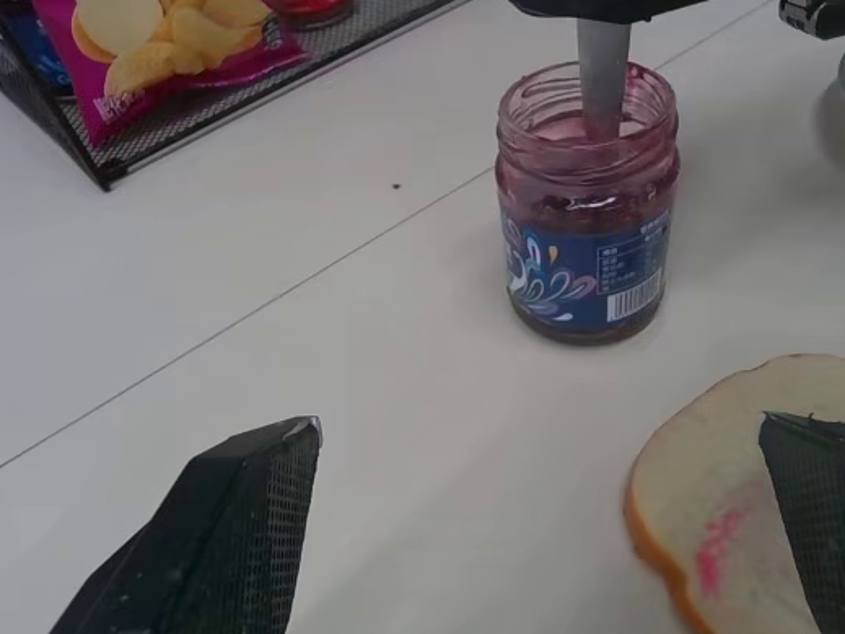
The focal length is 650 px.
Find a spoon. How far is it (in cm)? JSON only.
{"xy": [601, 70], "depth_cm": 18.2}
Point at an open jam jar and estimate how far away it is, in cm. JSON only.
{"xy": [588, 206], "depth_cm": 18.1}
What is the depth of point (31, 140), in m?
0.39
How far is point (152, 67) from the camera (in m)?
0.34
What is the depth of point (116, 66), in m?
0.33
